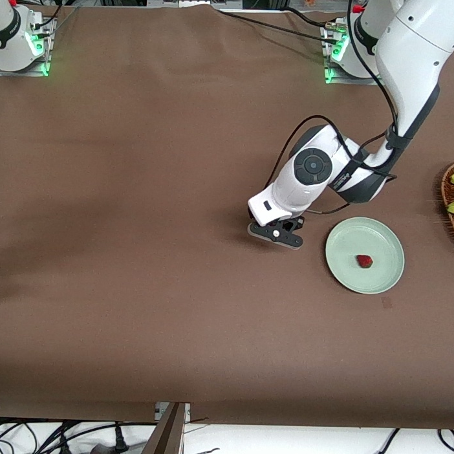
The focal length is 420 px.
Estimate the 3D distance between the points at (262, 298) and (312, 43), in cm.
80.0
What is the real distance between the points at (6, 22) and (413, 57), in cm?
99.5
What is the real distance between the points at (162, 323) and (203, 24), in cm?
89.9
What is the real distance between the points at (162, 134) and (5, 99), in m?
0.476
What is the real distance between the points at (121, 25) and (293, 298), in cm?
95.9
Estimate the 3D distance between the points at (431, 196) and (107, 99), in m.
0.933
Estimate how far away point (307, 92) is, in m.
1.235
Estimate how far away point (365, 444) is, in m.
0.947
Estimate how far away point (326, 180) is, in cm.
74.8
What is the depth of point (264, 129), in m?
1.193
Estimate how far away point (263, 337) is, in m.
1.012
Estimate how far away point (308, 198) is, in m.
0.784
